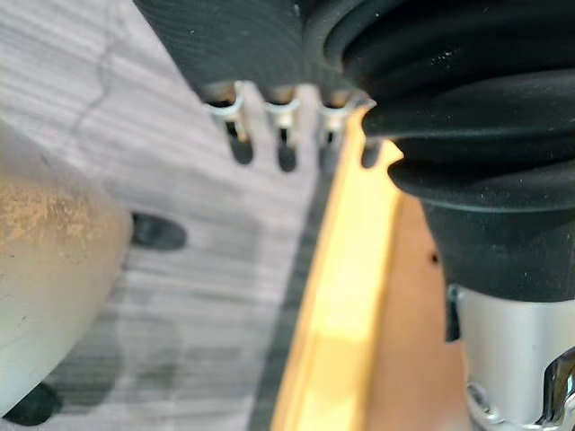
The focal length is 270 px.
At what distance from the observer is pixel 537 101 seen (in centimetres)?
4.6

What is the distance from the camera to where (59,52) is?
0.469 m

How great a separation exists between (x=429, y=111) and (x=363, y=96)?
0.134 feet

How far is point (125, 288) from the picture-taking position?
516 millimetres

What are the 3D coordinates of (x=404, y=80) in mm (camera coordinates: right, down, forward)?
(24, -32, 61)

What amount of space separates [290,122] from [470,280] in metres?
0.106

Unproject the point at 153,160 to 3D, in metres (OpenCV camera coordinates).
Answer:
(-0.284, -0.125, 0.543)

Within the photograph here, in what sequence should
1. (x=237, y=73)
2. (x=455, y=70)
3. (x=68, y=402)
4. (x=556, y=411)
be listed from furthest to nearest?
1. (x=68, y=402)
2. (x=556, y=411)
3. (x=237, y=73)
4. (x=455, y=70)

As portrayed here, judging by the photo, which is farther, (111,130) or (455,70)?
(111,130)

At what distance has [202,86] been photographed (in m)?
0.093

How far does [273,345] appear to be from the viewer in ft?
2.217

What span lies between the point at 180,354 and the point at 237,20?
63.3cm

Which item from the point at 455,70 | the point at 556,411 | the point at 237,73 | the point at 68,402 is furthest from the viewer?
the point at 68,402

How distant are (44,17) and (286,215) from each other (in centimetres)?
58.2

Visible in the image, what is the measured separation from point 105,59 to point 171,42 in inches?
23.48

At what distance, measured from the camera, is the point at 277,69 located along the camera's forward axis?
0.081 metres

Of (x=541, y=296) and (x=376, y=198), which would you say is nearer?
(x=541, y=296)

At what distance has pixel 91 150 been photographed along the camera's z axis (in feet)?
1.617

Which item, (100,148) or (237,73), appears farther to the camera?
(100,148)

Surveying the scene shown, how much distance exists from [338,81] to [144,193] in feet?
1.782

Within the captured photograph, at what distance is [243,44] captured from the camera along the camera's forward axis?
6.9cm

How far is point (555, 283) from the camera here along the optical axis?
65 millimetres

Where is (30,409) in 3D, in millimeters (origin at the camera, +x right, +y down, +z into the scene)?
(-429, 302, 427)
